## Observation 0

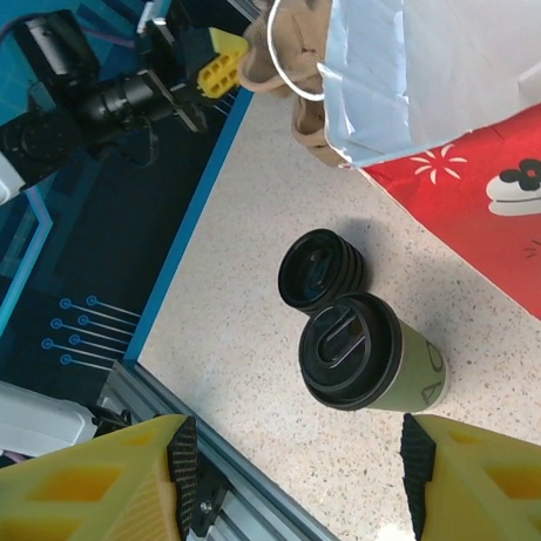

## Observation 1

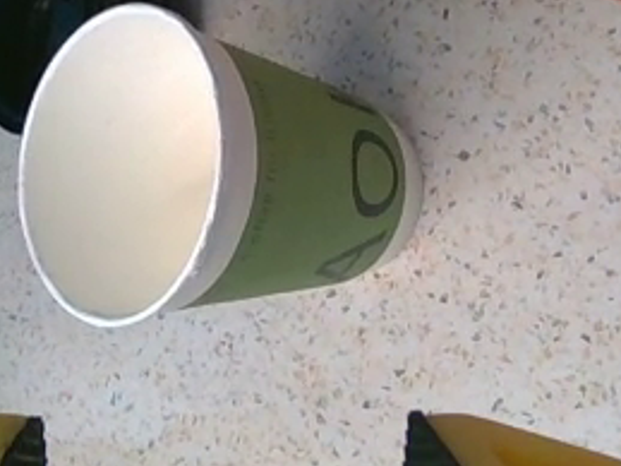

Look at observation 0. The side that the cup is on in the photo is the right.
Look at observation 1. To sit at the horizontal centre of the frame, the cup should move right.
